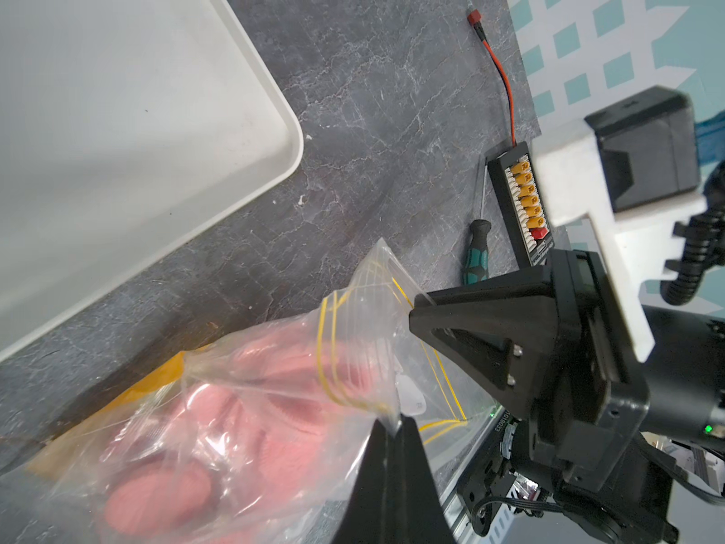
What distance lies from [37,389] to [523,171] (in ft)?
1.423

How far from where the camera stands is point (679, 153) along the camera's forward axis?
83 millimetres

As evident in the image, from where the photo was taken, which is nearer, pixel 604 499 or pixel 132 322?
pixel 132 322

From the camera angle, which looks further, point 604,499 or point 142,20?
point 604,499

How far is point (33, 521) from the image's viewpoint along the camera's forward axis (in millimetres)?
169

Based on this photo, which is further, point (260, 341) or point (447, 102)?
point (447, 102)

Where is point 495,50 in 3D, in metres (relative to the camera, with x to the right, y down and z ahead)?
(0.168, -0.260, 0.361)

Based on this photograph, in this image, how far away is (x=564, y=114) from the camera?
41.9 cm

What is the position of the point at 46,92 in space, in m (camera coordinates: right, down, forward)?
(-0.155, -0.083, 0.165)

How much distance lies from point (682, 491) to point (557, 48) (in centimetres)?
49.1

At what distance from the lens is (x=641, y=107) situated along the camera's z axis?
0.286 ft

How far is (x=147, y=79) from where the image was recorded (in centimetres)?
18.5

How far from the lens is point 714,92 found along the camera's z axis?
0.975 feet

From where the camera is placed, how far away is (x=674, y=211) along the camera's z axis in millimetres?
89

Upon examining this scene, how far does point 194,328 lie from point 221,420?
0.055m

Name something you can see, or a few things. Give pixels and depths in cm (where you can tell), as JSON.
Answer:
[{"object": "connector board", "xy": [522, 202], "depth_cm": 35.9}, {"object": "red wire", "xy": [508, 89]}, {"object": "cookies", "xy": [165, 489], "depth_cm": 17.5}, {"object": "screwdriver", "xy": [474, 249], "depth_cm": 31.6}]

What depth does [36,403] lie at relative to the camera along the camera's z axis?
0.169 meters

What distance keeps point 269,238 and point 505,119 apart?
329 mm
